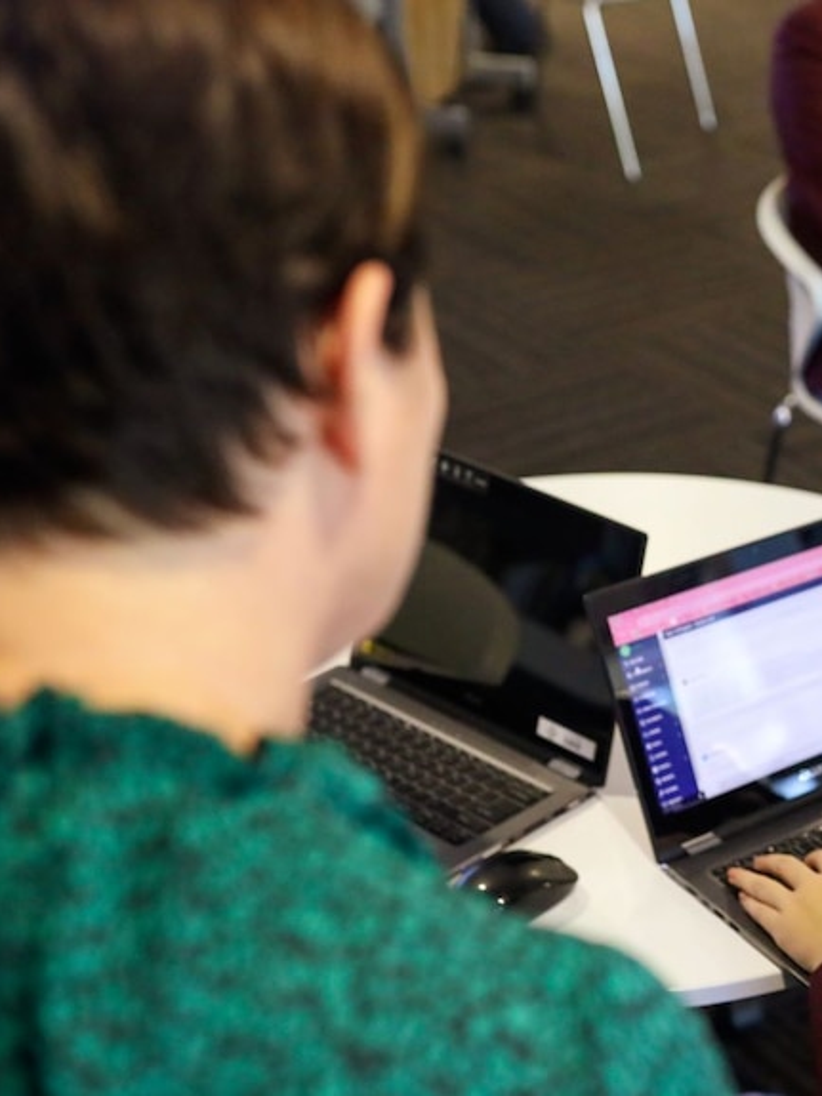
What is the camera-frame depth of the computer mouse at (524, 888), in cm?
129.9
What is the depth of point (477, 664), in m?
1.496
